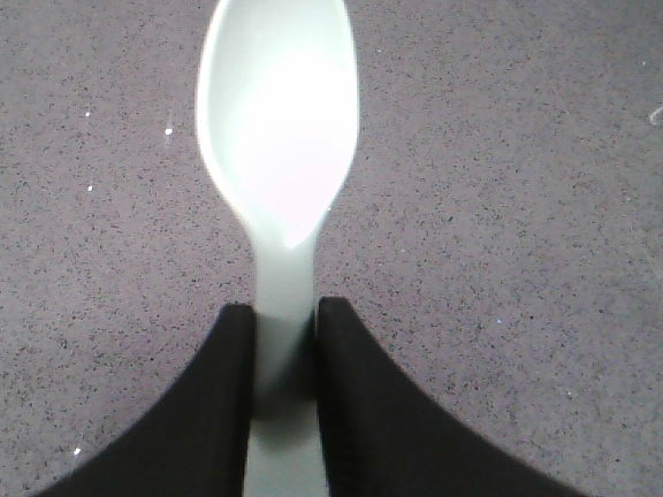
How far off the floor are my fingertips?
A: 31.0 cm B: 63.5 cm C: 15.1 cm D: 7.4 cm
A
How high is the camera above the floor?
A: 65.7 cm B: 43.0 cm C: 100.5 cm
B
